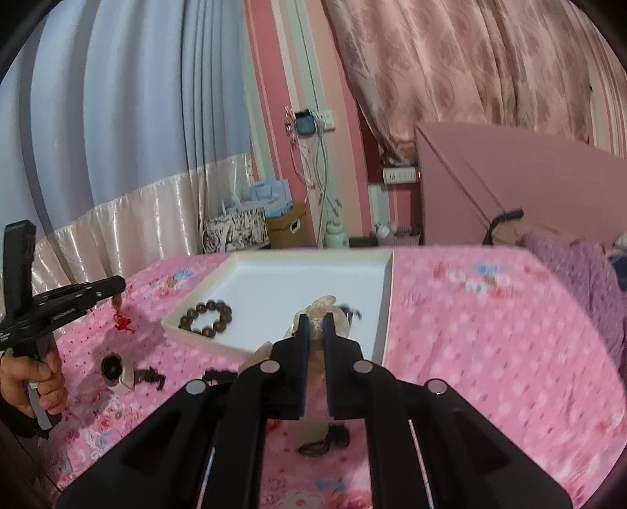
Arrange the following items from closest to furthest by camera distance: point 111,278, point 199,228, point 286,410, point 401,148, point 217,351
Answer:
point 286,410
point 111,278
point 217,351
point 199,228
point 401,148

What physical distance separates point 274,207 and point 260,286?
0.64m

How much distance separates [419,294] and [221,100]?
1.10m

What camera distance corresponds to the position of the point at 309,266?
1.502ft

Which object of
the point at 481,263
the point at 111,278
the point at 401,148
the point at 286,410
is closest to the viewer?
the point at 286,410

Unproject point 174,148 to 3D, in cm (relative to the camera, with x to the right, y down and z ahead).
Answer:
(-43.5, -33.8, 60.4)

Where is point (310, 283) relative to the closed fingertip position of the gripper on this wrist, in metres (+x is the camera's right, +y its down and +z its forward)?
(-0.007, 0.009, 0.283)

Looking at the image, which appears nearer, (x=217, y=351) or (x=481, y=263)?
(x=217, y=351)

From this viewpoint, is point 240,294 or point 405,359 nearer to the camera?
point 405,359

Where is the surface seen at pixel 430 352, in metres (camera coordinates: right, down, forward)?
(0.131, 0.107, 0.233)

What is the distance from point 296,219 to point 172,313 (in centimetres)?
79.5

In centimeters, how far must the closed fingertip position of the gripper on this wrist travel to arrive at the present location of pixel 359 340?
17.1

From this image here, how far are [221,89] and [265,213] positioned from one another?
62.8 centimetres

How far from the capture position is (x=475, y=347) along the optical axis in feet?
0.72

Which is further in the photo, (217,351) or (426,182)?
(426,182)

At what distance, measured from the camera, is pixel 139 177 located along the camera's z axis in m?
0.56

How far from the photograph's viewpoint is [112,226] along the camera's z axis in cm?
49.9

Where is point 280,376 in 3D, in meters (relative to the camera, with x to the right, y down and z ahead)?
(-0.011, 0.039, 0.071)

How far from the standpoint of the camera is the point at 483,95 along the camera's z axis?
26.16 inches

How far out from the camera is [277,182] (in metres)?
1.11

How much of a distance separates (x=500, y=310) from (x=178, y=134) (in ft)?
2.93

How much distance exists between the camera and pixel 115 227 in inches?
20.00

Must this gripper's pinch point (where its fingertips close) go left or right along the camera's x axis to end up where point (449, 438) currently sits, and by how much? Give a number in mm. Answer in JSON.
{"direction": "right", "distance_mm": 33}

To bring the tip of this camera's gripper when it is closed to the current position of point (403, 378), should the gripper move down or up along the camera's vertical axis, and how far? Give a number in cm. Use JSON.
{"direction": "down", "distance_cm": 9.0}

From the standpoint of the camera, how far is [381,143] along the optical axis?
91.8 centimetres

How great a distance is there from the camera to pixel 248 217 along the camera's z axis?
0.82 metres

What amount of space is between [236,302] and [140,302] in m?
0.25
